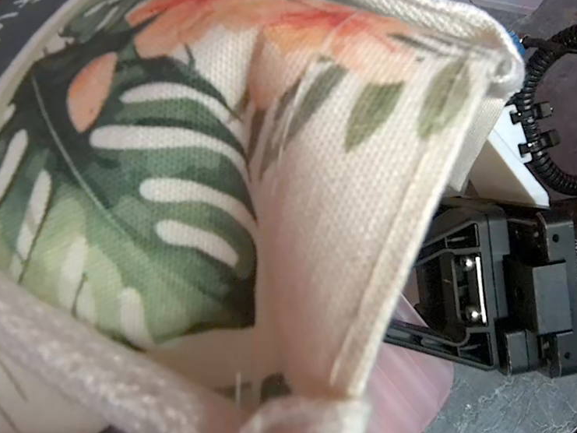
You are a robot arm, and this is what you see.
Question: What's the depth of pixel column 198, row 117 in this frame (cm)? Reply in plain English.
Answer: The distance from the camera to pixel column 198, row 117 comes out to 10.7cm.

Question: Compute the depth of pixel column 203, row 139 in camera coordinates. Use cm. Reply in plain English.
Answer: Pixel column 203, row 139 appears at a camera distance of 10.5cm.

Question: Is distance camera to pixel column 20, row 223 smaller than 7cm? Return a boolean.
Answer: False

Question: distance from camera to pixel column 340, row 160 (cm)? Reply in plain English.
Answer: The range from the camera to pixel column 340, row 160 is 8.9cm.

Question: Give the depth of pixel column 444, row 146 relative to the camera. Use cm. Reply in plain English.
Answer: Seen from the camera, pixel column 444, row 146 lies at a depth of 8.8cm.

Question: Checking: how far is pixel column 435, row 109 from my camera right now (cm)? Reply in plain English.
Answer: Pixel column 435, row 109 sits 9.1cm from the camera.

